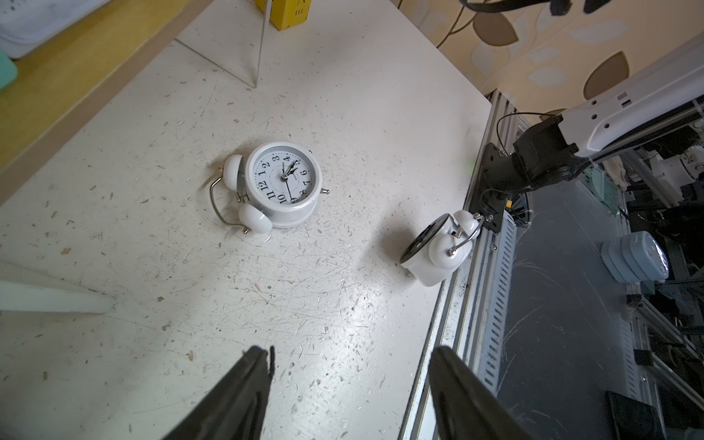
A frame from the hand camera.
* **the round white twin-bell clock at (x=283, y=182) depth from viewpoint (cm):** 26.5
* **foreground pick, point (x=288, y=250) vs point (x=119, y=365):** point (x=119, y=365)
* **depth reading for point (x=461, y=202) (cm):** 44.0
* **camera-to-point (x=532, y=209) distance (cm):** 53.1
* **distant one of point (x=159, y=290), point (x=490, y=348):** point (x=490, y=348)
